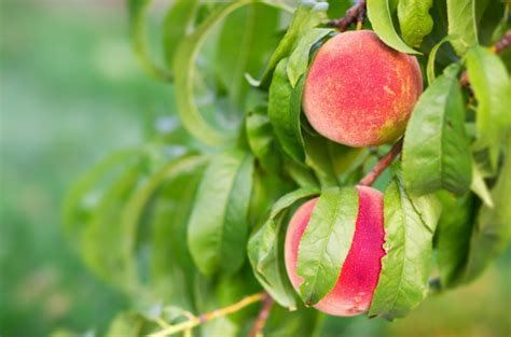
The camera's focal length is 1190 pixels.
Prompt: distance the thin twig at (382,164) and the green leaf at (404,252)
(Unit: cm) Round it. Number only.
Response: 7

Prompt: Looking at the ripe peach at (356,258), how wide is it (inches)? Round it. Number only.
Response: 3

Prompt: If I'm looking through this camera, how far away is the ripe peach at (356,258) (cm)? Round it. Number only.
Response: 63

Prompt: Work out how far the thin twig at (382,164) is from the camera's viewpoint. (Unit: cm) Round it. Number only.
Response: 67

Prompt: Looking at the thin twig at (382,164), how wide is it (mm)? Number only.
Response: 5

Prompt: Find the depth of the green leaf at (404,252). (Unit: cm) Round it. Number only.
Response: 62

